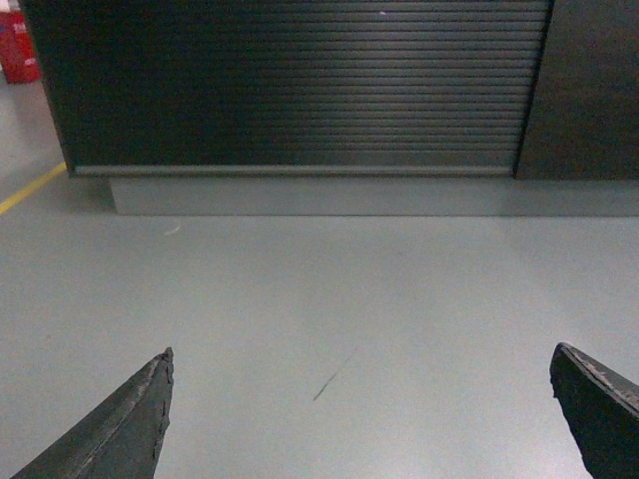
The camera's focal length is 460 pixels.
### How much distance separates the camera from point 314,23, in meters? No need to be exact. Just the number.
1.22

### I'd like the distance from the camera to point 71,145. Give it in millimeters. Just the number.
1451

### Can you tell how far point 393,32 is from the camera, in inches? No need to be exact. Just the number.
48

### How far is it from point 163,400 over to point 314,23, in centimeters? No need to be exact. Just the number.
127

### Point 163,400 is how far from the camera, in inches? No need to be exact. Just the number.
4

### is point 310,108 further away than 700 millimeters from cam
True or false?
true

